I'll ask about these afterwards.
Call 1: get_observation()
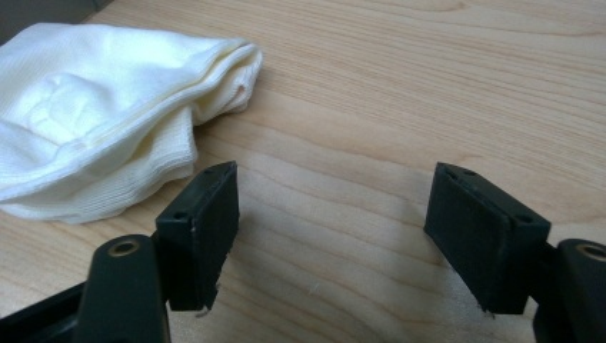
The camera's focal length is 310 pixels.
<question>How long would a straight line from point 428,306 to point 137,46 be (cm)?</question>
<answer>Approximately 13.8 centimetres</answer>
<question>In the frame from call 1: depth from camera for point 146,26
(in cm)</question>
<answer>Approximately 15.8 centimetres</answer>
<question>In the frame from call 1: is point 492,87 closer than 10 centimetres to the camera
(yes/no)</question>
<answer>No</answer>
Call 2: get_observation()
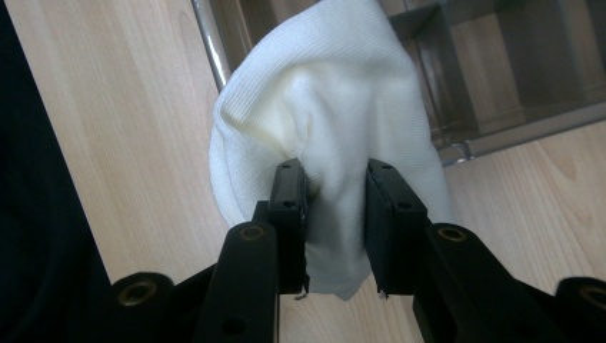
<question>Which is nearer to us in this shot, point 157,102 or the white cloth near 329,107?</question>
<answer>The white cloth near 329,107</answer>
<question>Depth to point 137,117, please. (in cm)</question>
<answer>Approximately 23.1 centimetres</answer>
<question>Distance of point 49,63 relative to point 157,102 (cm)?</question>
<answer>Approximately 8.9 centimetres</answer>
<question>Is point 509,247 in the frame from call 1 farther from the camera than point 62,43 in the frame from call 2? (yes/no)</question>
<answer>No</answer>
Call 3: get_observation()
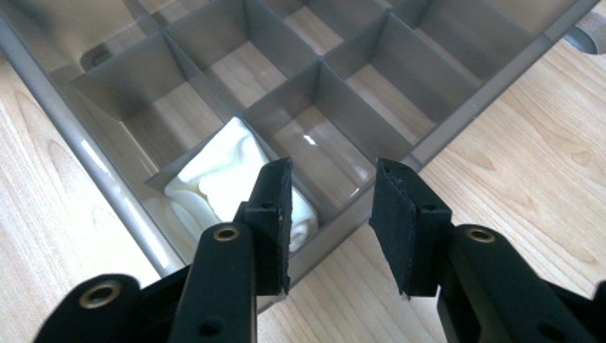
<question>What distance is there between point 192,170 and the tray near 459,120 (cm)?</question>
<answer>Approximately 13.6 centimetres</answer>
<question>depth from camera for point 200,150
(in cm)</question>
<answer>Approximately 16.9 centimetres</answer>
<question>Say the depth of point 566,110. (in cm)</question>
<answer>Approximately 23.6 centimetres</answer>
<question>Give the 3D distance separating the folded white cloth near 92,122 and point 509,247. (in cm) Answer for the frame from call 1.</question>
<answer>Approximately 11.1 centimetres</answer>
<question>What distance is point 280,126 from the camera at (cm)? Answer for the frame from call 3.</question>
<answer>Approximately 21.7 centimetres</answer>
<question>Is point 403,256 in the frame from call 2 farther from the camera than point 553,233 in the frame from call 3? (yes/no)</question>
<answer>No</answer>
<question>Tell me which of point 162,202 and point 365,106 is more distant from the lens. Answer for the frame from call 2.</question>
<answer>Point 162,202</answer>
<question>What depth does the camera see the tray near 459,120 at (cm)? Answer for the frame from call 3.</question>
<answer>Approximately 14.4 centimetres</answer>
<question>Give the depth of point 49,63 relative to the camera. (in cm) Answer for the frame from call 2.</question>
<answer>Approximately 23.3 centimetres</answer>
